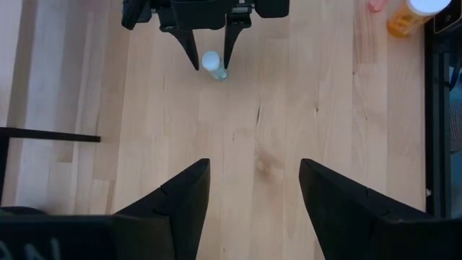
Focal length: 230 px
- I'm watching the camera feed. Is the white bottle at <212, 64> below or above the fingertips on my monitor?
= above
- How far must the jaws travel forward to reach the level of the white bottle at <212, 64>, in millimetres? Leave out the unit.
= 237
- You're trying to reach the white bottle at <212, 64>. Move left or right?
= left
